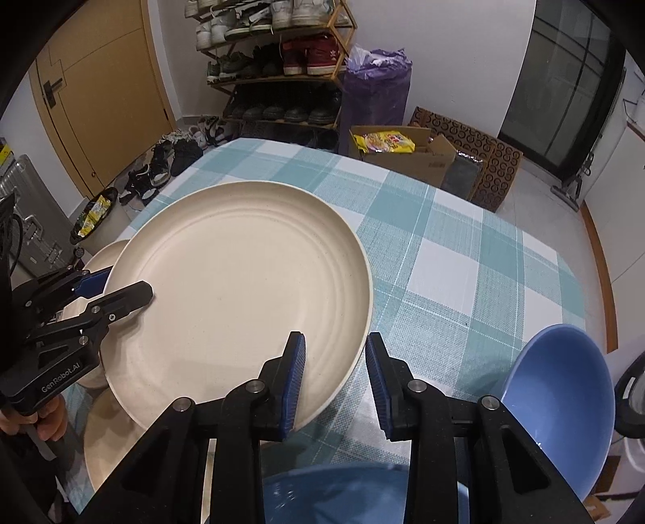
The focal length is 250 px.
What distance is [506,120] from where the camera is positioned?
3.465ft

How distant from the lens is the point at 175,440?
4.7 cm

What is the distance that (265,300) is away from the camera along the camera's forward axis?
157 millimetres

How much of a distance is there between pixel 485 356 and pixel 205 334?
0.244 metres

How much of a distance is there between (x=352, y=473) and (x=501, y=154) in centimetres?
111.0

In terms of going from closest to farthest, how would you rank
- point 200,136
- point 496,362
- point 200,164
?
point 496,362 → point 200,164 → point 200,136

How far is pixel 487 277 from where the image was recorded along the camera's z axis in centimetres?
24.9

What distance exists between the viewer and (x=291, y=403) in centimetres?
7.7

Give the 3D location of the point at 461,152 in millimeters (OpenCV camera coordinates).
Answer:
(508, -505, 797)

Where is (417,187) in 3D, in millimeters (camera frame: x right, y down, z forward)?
(119, -131, 322)

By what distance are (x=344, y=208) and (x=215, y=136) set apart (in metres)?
1.312

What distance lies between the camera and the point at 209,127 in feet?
3.654

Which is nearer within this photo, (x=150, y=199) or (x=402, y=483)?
(x=402, y=483)

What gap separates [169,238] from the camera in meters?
0.172

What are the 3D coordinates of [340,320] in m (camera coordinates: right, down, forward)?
(0.004, 0.024, 0.143)

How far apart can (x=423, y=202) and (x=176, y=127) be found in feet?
6.905

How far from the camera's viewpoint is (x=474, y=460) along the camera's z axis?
0.166ft

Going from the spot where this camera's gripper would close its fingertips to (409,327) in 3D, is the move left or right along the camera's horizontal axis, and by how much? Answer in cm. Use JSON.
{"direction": "right", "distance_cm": 6.9}

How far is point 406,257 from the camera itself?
0.854ft

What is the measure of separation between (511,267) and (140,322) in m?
0.391

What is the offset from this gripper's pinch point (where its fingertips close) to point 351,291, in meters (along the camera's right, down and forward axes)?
(0.009, -0.029, 0.017)

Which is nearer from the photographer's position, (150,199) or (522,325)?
(522,325)

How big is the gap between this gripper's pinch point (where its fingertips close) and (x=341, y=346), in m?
0.008

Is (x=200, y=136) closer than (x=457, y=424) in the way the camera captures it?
No

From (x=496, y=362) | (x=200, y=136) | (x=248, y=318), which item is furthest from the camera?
(x=200, y=136)

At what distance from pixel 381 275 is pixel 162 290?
0.663ft

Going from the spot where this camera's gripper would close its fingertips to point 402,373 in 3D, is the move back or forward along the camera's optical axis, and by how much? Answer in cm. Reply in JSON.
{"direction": "back", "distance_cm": 4.5}
